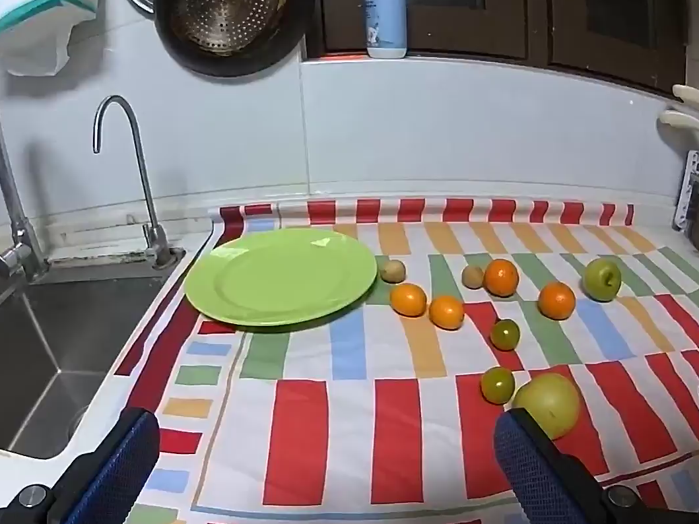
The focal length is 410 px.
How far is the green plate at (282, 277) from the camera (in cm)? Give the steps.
Physical span ~ 22.0 cm
Edge pixels: (185, 289), (376, 265)
Span in the image = sqrt((376 - 185)**2 + (289 - 265)**2) = 193 px
Distance = focal length * physical span / span in the image = 410 * 22.0 / 193 = 46.7 cm
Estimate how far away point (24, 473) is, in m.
0.240
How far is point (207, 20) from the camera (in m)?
0.436
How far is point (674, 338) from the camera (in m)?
0.328
